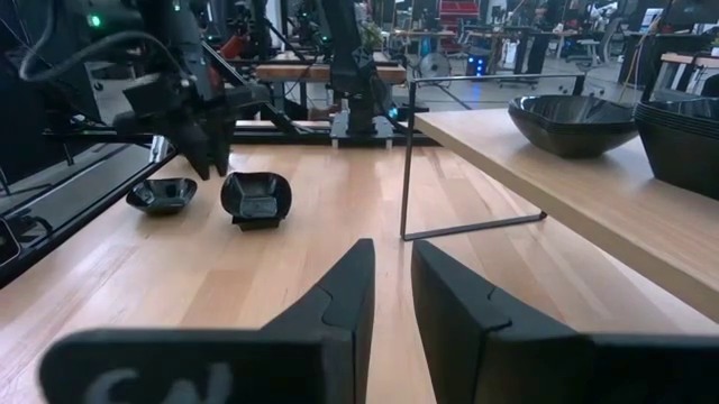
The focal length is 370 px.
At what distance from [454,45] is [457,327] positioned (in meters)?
4.17

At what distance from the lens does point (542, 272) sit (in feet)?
1.35

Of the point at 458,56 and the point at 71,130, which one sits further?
the point at 458,56

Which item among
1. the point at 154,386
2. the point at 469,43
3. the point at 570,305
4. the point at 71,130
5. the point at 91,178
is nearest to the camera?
the point at 154,386

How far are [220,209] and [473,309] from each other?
527 mm

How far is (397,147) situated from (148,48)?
20.18 inches

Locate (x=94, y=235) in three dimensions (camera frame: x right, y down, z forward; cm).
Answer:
(-34.5, 4.6, 47.3)

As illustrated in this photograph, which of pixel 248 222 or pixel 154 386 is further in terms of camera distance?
pixel 248 222

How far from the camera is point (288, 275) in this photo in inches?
15.90

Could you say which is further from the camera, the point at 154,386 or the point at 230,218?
the point at 230,218

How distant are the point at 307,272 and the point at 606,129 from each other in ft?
1.00

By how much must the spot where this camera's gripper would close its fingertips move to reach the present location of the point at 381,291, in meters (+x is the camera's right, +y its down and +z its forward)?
(0.011, 0.077, 0.273)

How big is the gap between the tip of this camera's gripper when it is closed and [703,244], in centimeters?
15.6

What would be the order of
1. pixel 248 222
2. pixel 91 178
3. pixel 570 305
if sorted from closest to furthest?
pixel 570 305 → pixel 248 222 → pixel 91 178

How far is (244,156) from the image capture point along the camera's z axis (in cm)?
75.5

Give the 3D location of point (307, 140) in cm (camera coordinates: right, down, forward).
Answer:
(-11.9, -13.2, 82.2)

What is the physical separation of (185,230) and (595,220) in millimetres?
463

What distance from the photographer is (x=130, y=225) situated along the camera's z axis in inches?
19.58

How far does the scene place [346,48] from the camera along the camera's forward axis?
662mm

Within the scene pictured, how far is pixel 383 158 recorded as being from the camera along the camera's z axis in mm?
730

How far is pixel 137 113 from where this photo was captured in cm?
38.3

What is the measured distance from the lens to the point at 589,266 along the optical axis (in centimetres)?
42.1

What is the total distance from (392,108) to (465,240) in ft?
1.39

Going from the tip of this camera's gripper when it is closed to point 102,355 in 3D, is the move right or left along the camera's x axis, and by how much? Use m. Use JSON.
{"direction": "left", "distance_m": 0.035}

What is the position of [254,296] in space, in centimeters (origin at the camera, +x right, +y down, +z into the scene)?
(-10.7, 9.8, 37.1)

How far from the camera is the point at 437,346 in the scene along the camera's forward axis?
0.08 m

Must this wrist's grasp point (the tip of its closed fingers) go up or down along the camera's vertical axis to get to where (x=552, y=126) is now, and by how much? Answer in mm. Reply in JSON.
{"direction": "up", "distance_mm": 67}
